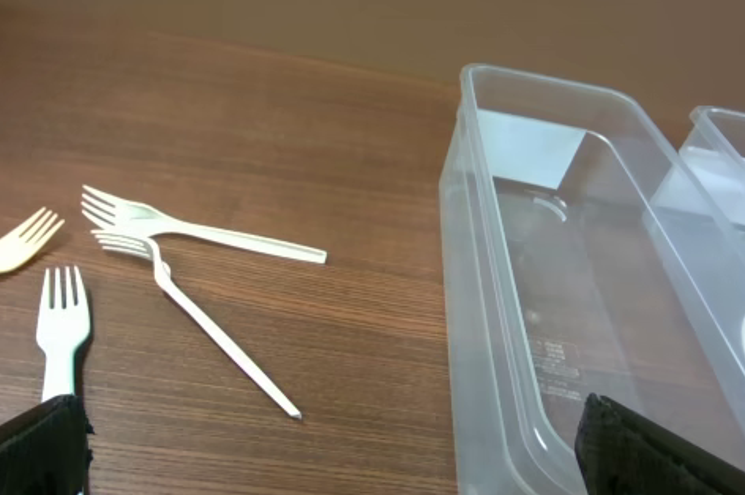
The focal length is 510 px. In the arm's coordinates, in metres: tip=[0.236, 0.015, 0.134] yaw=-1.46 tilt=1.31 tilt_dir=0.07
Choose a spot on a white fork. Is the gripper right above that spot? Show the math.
White fork: at (62, 319)
Spot straight below the gripper: below the image
Error right in the image ≈ -0.127 m
Error up in the image ≈ 0.128 m
Image right, in the arm's axes = (cos(yaw), sin(yaw)) = (cos(-1.46), sin(-1.46)) = (0.111, -0.994)
Image up, in the arm's axes = (-sin(yaw), cos(yaw)) = (0.994, 0.111)
Move = error right × image right + error up × image up = -0.127 × (0.111, -0.994) + 0.128 × (0.994, 0.111) = (0.113, 0.140) m
Target = tip + move = (0.236, 0.015) + (0.113, 0.140) = (0.349, 0.155) m
Distance to move = √(0.113² + 0.140²) = 0.180 m
Lined up (within 0.02 m)? 0.180 ≥ 0.02, so no
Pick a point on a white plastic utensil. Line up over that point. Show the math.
White plastic utensil: at (139, 246)
Spot straight below the gripper: below the image
Error right in the image ≈ -0.104 m
Error up in the image ≈ 0.192 m
Image right, in the arm's axes = (cos(yaw), sin(yaw)) = (cos(-1.46), sin(-1.46)) = (0.111, -0.994)
Image up, in the arm's axes = (-sin(yaw), cos(yaw)) = (0.994, 0.111)
Move = error right × image right + error up × image up = -0.104 × (0.111, -0.994) + 0.192 × (0.994, 0.111) = (0.179, 0.125) m
Target = tip + move = (0.236, 0.015) + (0.179, 0.125) = (0.415, 0.140) m
Distance to move = √(0.179² + 0.125²) = 0.218 m
Lined up before the move (within 0.02 m)? 0.218 ≥ 0.02, so no
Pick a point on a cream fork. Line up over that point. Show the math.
Cream fork: at (16, 246)
Spot straight below the gripper: below the image
Error right in the image ≈ -0.174 m
Error up in the image ≈ 0.179 m
Image right, in the arm's axes = (cos(yaw), sin(yaw)) = (cos(-1.46), sin(-1.46)) = (0.111, -0.994)
Image up, in the arm's axes = (-sin(yaw), cos(yaw)) = (0.994, 0.111)
Move = error right × image right + error up × image up = -0.174 × (0.111, -0.994) + 0.179 × (0.994, 0.111) = (0.159, 0.193) m
Target = tip + move = (0.236, 0.015) + (0.159, 0.193) = (0.395, 0.208) m
Distance to move = √(0.159² + 0.193²) = 0.250 m
Lined up before the move (within 0.02 m)? 0.250 ≥ 0.02, so no
